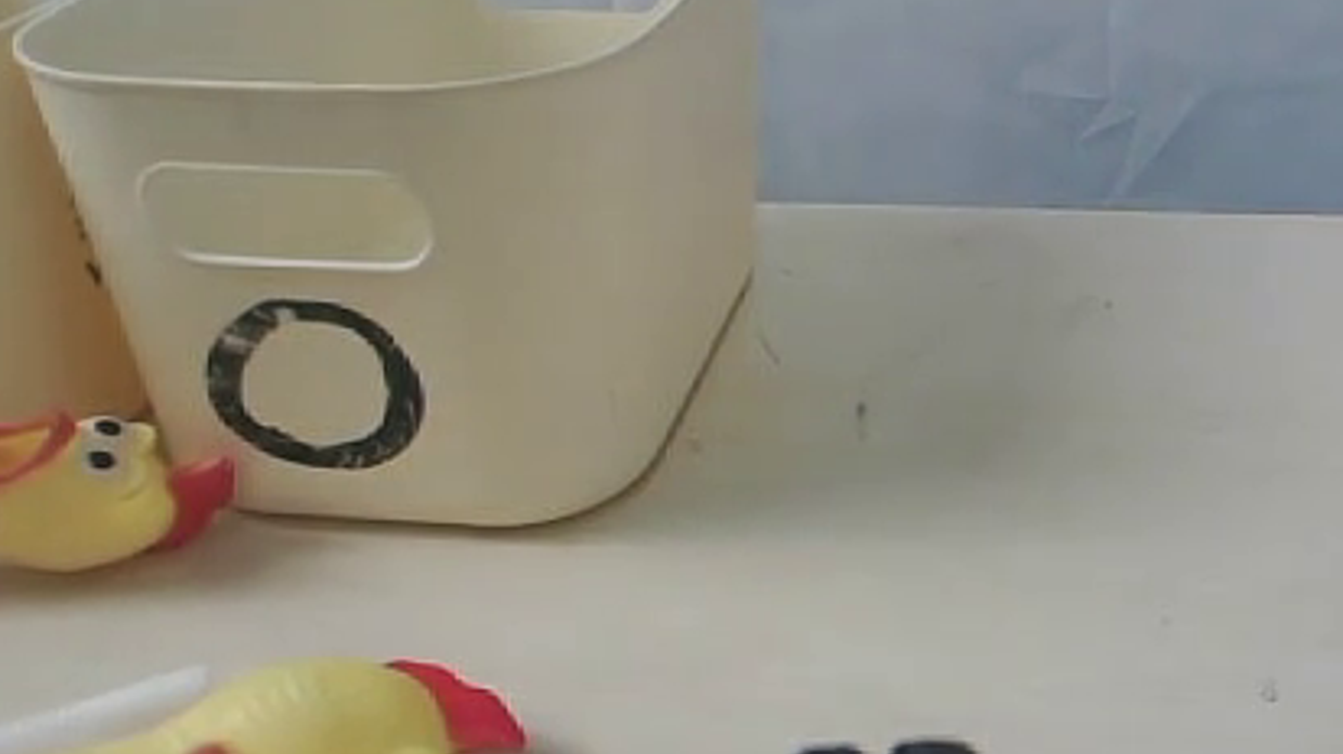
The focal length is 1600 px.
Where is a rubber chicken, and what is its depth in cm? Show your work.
Position in the image: (60, 492)
Edge pixels: (40, 420), (40, 567)
Span in pixels = 567 - 420 = 147 px
True span ~ 4.2 cm
Depth = focal length * true span / span in pixels = 1600 * 4.2 / 147 = 45.7 cm
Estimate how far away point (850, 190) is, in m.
0.840
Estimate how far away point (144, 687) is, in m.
0.432
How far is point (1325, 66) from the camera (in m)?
0.758
